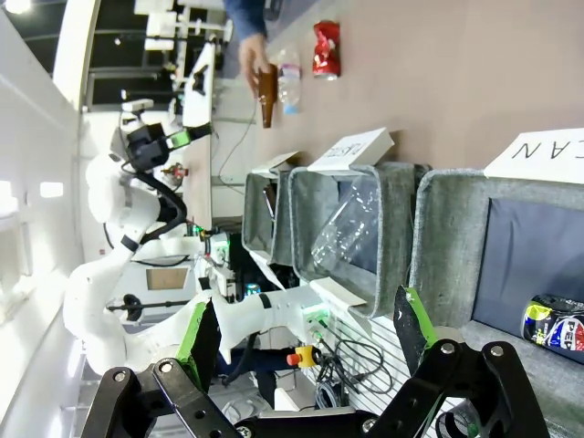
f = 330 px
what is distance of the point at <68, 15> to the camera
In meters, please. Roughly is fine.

3.90

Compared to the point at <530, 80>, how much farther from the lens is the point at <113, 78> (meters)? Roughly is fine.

4.74

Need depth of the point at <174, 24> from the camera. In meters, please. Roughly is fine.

4.05

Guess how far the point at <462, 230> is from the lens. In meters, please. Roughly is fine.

0.38

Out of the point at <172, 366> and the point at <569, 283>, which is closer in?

point at <172, 366>

